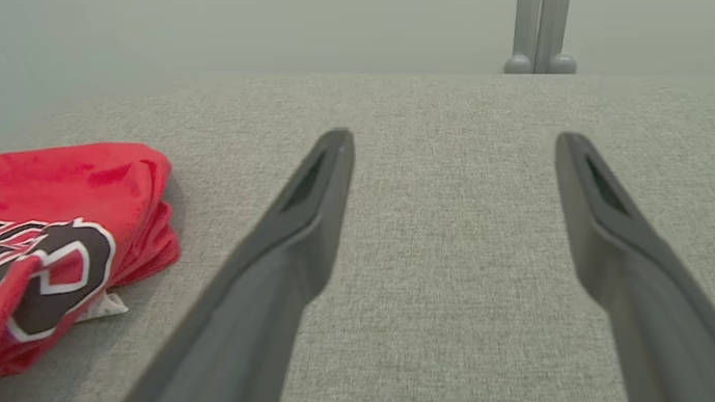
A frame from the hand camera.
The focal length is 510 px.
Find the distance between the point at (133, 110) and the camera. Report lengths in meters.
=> Estimated at 0.397 meters.
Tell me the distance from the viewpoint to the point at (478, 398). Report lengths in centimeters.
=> I'd estimate 19.4 centimeters.
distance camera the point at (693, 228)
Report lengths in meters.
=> Its depth is about 0.237 meters.
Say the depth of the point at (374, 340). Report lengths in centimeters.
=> Looks like 21.8 centimeters.
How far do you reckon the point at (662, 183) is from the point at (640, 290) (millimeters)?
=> roughly 238 millimeters
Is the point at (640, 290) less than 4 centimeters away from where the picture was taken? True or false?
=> false
